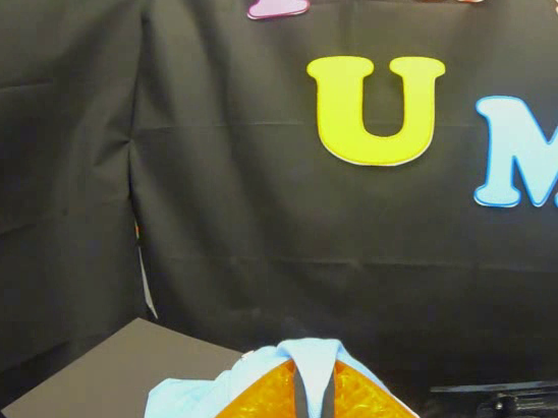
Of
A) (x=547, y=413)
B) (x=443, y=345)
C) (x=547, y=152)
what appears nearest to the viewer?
(x=547, y=413)

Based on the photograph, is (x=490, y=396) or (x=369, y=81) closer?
(x=490, y=396)

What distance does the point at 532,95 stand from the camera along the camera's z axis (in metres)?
0.58

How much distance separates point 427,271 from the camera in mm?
770

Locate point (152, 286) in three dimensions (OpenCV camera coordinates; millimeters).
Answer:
(-378, 251, 905)

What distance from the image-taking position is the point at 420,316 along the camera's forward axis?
788 mm

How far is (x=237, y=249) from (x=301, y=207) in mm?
216

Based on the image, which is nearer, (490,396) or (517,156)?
(490,396)

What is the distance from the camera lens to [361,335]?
2.789 ft

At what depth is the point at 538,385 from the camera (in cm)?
24.7

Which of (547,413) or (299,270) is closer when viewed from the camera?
(547,413)

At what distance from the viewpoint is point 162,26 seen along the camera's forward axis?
0.75 m

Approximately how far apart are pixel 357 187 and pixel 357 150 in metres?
0.11

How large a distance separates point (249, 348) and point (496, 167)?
875 mm

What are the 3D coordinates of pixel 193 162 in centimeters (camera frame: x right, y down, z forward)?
(-22.0, -13.8, 83.1)

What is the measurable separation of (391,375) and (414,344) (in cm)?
15.1

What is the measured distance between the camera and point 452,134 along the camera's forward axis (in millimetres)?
701

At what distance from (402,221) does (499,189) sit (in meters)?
0.26

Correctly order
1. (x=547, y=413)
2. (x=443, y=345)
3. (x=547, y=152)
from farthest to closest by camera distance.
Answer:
(x=443, y=345)
(x=547, y=152)
(x=547, y=413)

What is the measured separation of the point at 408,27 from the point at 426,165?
41.8 cm

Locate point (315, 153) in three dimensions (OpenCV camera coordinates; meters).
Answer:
(0.088, -0.162, 0.822)

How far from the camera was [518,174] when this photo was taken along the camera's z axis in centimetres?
63.6

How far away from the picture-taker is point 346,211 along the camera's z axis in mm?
826
